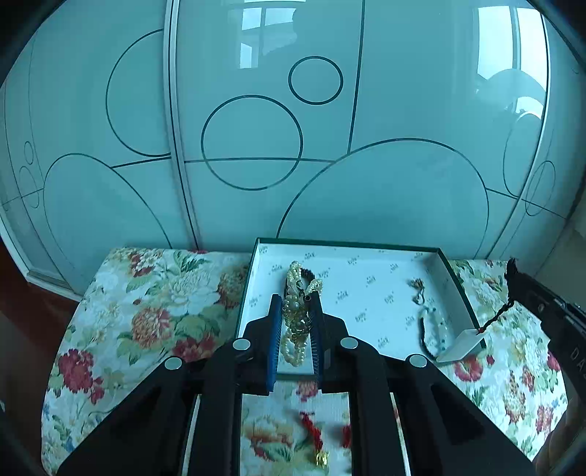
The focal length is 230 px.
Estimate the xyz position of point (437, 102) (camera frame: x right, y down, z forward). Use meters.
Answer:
(0.215, -0.216, 0.238)

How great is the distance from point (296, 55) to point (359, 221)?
28.6cm

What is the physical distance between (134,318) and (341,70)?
0.448 meters

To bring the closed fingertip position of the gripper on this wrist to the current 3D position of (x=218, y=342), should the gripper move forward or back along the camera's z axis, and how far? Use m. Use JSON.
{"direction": "forward", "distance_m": 0.119}

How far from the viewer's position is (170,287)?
30.7 centimetres

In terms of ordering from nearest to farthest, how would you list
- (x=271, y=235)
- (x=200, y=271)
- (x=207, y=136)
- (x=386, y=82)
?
(x=386, y=82), (x=207, y=136), (x=200, y=271), (x=271, y=235)

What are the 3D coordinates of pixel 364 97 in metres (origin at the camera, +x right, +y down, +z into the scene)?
(0.095, -0.202, 0.249)

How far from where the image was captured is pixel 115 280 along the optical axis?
29.7 cm

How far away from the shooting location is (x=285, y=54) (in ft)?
0.691

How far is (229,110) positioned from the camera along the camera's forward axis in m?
0.260

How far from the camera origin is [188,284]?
0.315 metres

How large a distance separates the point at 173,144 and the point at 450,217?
51.8cm

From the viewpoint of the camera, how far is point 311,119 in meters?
0.274

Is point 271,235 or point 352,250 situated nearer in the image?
point 352,250

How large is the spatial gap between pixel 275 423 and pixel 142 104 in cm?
45.8

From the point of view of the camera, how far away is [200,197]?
0.349 meters

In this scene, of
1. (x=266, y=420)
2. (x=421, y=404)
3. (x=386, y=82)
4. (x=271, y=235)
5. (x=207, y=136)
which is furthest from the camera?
(x=271, y=235)

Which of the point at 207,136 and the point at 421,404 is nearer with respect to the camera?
the point at 421,404

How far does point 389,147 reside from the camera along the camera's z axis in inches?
11.63

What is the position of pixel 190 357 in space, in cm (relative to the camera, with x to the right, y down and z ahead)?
(-12.7, 13.7, 22.7)

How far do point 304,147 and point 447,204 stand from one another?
0.957ft

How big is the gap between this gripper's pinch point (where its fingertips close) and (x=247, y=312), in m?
0.170

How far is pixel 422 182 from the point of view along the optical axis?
1.082 ft

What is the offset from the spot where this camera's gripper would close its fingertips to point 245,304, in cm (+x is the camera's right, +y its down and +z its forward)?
(-6.2, 3.9, 13.8)

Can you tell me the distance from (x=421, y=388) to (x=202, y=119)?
1.157ft

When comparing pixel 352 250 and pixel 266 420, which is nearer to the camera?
pixel 266 420

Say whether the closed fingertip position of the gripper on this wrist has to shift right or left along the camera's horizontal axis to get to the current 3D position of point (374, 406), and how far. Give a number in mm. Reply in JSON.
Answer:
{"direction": "right", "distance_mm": 21}
